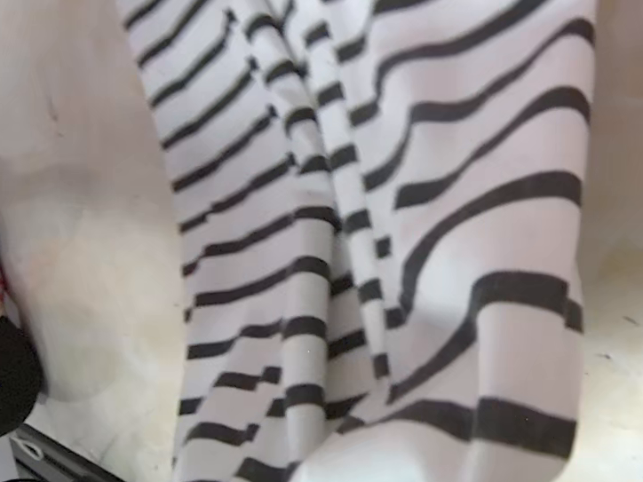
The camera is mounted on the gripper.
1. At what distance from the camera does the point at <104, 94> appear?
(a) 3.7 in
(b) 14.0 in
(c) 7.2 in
b
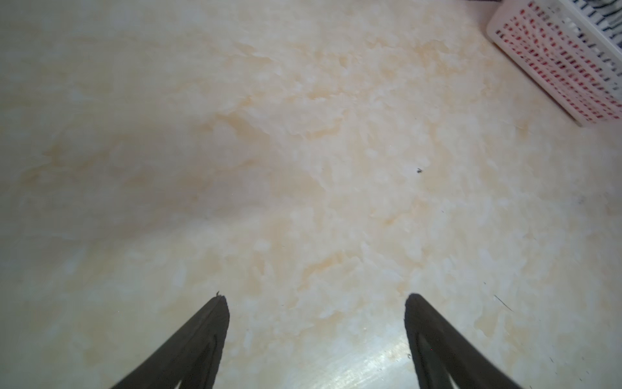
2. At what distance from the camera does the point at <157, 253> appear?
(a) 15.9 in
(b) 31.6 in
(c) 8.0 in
c
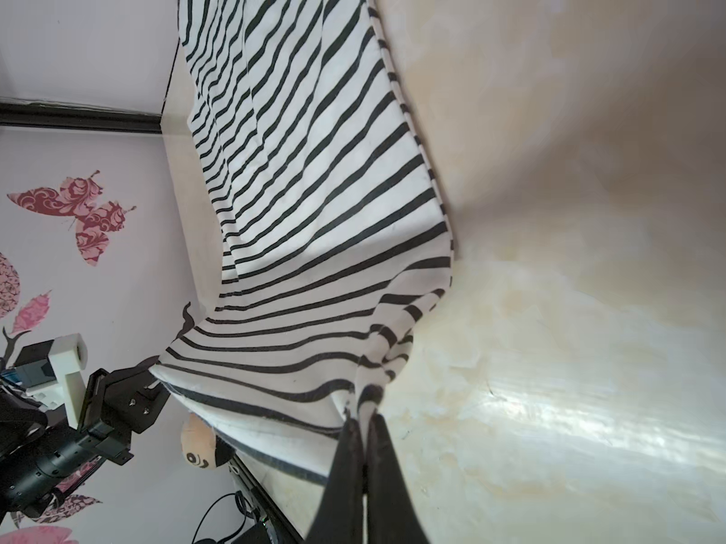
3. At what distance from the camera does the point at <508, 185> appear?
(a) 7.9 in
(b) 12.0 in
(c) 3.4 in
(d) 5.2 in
d
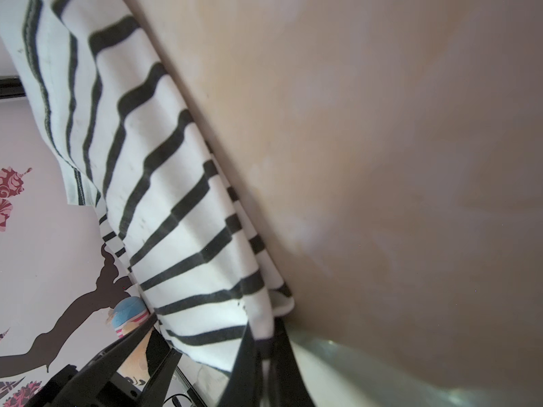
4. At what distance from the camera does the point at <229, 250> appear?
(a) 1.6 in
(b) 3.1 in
b
